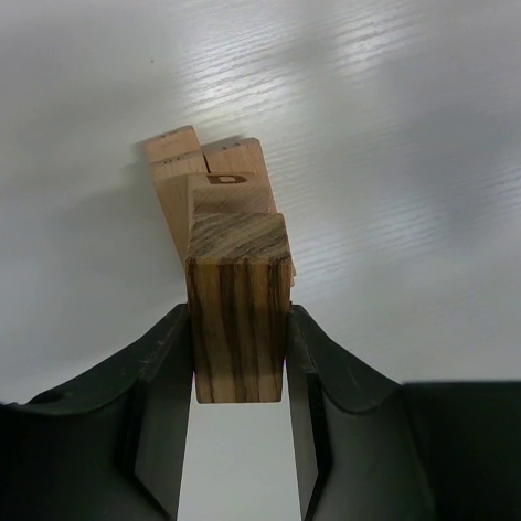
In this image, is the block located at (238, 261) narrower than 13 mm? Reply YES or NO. NO.
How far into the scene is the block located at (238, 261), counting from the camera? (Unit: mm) Approx. 124 mm.
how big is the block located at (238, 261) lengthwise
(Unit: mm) Approx. 63 mm.
